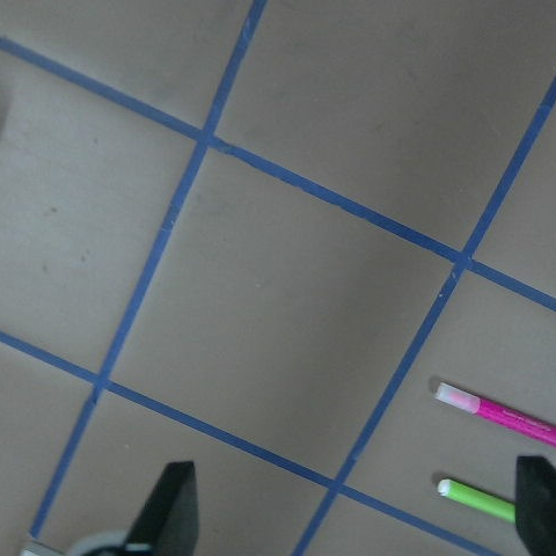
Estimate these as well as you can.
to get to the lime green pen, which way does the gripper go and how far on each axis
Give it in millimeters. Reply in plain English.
The lime green pen is 113 millimetres to the right, 170 millimetres down and 312 millimetres forward.
